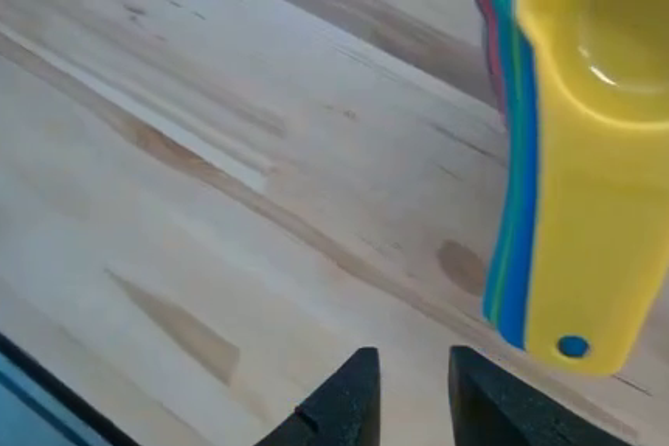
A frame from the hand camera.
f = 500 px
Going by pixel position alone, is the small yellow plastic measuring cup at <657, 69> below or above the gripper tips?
Above
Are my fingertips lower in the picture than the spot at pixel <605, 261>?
Yes
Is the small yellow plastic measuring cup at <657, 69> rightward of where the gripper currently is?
Yes
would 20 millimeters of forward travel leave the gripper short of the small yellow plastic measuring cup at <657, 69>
Yes
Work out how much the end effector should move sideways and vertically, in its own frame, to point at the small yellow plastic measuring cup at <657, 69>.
Right: 62 millimeters and up: 61 millimeters
